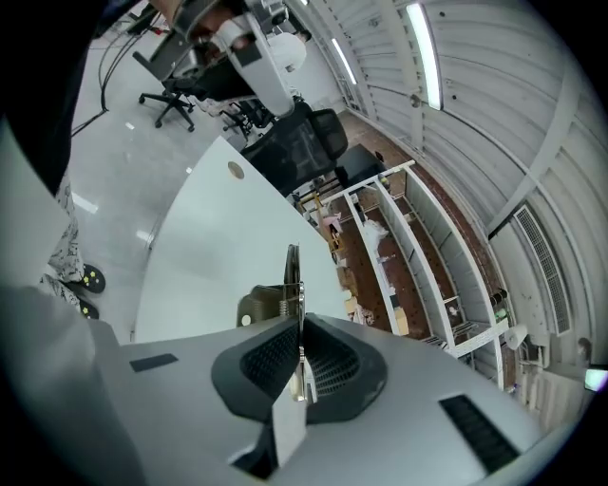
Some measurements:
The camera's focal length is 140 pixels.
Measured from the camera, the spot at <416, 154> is 79.9 in away.
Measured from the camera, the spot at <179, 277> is 6.4 in away.
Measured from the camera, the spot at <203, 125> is 50.6 in away.
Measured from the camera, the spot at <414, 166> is 82.9 in away.
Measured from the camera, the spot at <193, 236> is 8.1 in away.
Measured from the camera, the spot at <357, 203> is 64.9 in away.
